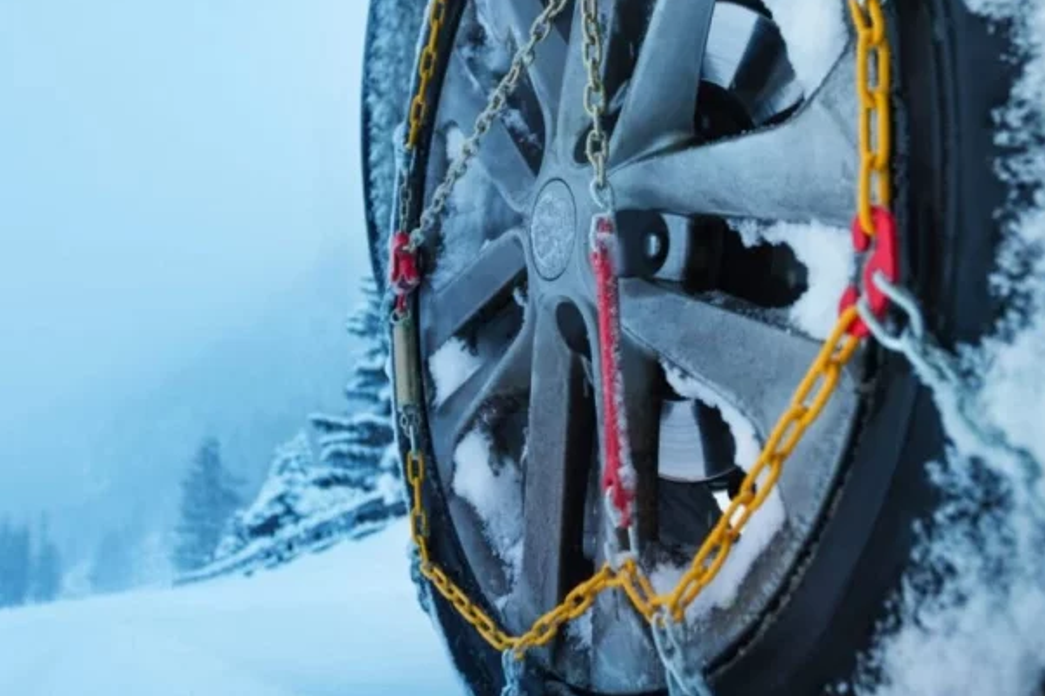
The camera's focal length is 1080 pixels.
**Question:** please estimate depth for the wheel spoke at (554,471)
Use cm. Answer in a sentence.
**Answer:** The z-distance from the camera to the wheel spoke at (554,471) is 53.8 cm.

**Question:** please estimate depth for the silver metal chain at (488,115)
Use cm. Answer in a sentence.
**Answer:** The z-distance from the camera to the silver metal chain at (488,115) is 60.8 cm.

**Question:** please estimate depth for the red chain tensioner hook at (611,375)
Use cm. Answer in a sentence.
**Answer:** The z-distance from the camera to the red chain tensioner hook at (611,375) is 49.2 cm.

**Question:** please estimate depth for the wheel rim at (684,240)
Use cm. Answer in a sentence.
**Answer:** The z-distance from the camera to the wheel rim at (684,240) is 48.6 cm.

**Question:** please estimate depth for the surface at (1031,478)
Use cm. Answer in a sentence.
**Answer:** The z-distance from the camera to the surface at (1031,478) is 31.4 cm.

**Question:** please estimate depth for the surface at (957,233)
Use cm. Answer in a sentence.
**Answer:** The z-distance from the camera to the surface at (957,233) is 34.2 cm.

